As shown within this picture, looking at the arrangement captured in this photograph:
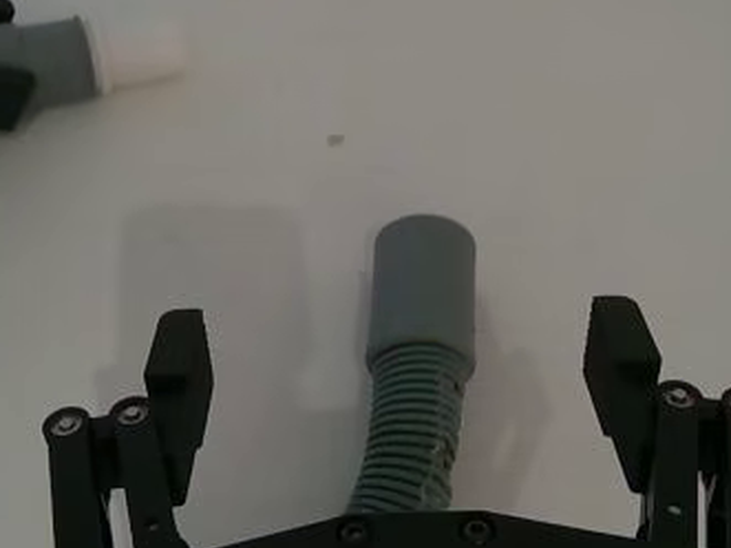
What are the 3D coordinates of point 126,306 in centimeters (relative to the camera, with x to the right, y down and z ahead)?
(-5.9, 0.8, 21.7)

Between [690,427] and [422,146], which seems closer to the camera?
[690,427]

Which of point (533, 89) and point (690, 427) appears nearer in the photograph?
point (690, 427)

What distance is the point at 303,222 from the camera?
0.772 feet

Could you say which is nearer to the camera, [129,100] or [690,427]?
[690,427]

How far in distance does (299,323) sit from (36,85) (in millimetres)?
101

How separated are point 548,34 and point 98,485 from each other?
8.18 inches

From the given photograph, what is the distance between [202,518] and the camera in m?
0.196

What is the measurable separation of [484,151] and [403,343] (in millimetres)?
81

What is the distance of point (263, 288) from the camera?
0.224 m

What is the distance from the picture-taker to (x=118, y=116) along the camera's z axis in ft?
0.804

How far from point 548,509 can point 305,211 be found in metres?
0.099

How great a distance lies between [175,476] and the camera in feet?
0.472

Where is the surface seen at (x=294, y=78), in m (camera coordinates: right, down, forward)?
(-0.021, -0.059, 0.259)

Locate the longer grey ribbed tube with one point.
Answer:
[420, 290]

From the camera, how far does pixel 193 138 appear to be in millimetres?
244

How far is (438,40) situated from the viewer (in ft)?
0.899

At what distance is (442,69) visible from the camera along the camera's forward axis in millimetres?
268
